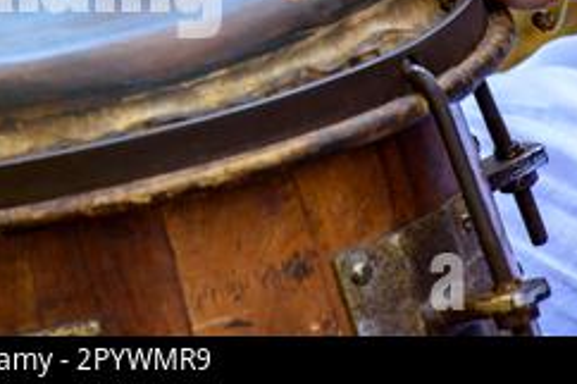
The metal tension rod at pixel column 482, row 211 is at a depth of 113.8 cm.
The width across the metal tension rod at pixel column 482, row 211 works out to 1.1 cm.
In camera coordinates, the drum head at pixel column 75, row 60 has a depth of 112.4 cm.
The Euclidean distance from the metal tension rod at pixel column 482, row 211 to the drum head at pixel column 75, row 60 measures 18.2 cm.
